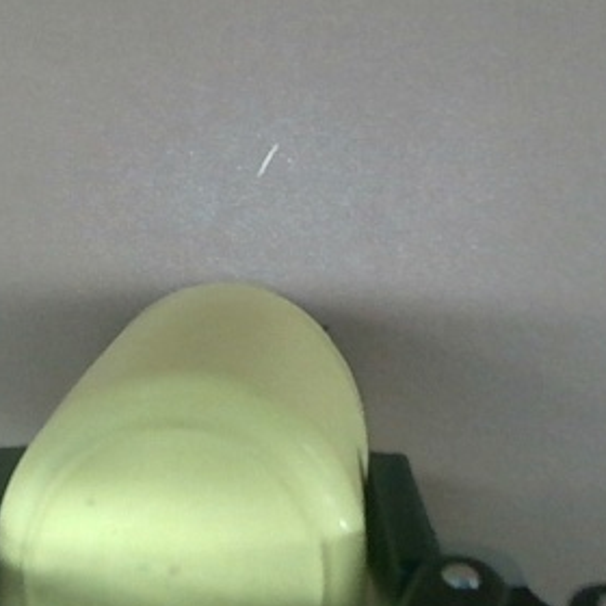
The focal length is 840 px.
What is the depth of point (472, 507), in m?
0.202
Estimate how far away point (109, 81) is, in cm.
21.6
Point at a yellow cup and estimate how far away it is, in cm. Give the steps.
Position in the image: (178, 544)
Edge pixels: (5, 494), (362, 494)
Span in pixels = 362 − 5 = 357 px
Actual span ≈ 5.6 cm
Depth = focal length × actual span ÷ span in pixels = 840 × 5.6 ÷ 357 = 13.2 cm
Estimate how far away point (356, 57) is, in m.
0.214
